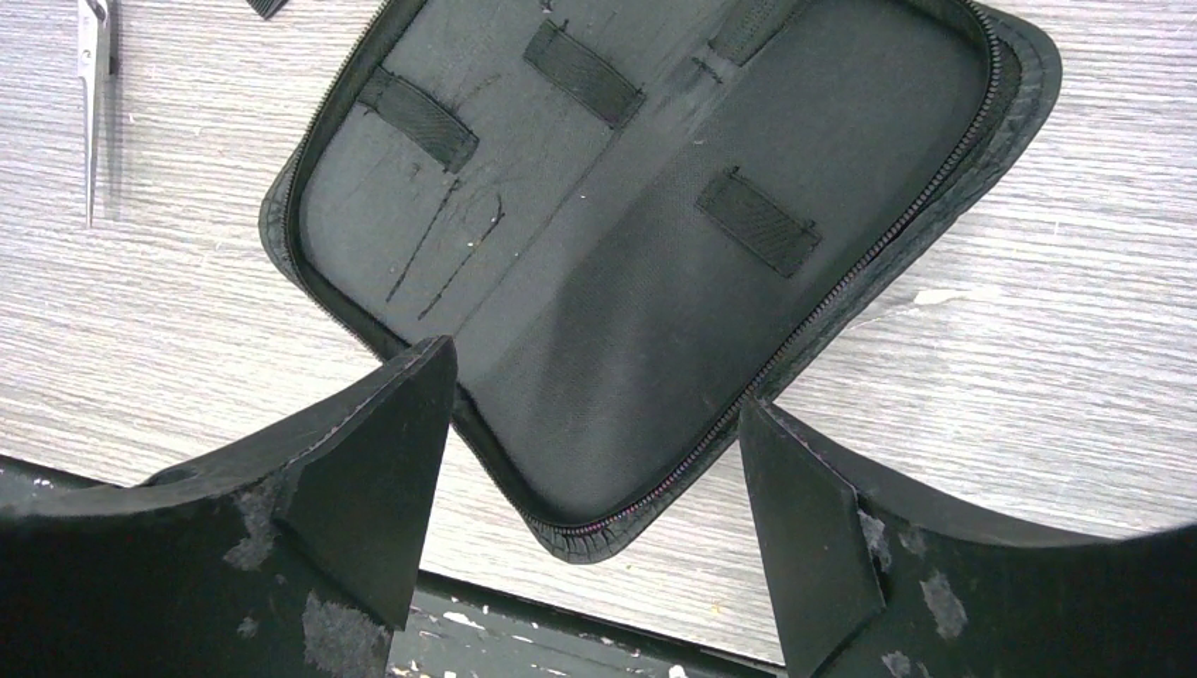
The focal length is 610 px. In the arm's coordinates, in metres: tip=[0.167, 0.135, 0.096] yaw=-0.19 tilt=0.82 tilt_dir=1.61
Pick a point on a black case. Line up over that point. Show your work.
Black case: at (609, 187)
Where the gripper would land: (634, 375)
Error right in the image ≈ -0.015 m
Error up in the image ≈ 0.066 m
Image right, in the arm's axes = (cos(yaw), sin(yaw)) = (cos(-0.19), sin(-0.19)) = (0.982, -0.189)
Image up, in the arm's axes = (-sin(yaw), cos(yaw)) = (0.189, 0.982)
Move = error right × image right + error up × image up = -0.015 × (0.982, -0.189) + 0.066 × (0.189, 0.982) = (-0.002, 0.068) m
Target = tip + move = (0.167, 0.135) + (-0.002, 0.068) = (0.165, 0.203) m
Length of the move = √((-0.002)² + 0.068²) = 0.068 m
Lined up before the move (within 0.02 m)? 0.068 ≥ 0.02, so no
